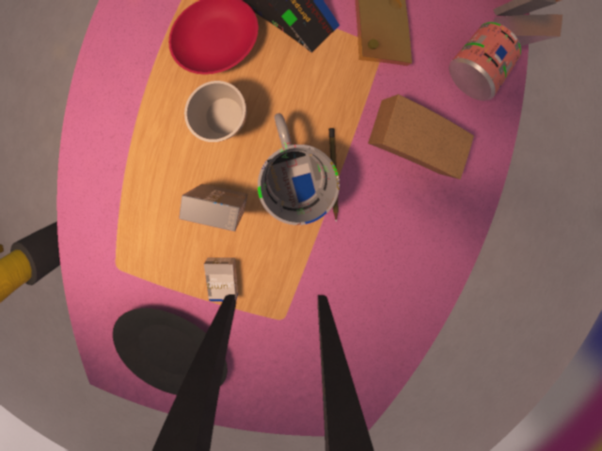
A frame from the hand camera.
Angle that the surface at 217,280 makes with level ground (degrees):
0°
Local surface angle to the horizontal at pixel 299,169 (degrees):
0°
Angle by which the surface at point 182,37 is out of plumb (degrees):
51°
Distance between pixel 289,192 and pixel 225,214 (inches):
4 in
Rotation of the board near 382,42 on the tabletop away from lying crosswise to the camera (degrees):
89°
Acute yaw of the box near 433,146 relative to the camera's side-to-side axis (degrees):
18°
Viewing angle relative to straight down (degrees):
18°
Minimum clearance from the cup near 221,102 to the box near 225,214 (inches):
2 in
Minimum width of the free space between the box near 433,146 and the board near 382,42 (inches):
2 in
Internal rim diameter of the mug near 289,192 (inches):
3 in
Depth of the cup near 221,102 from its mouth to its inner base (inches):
2 in
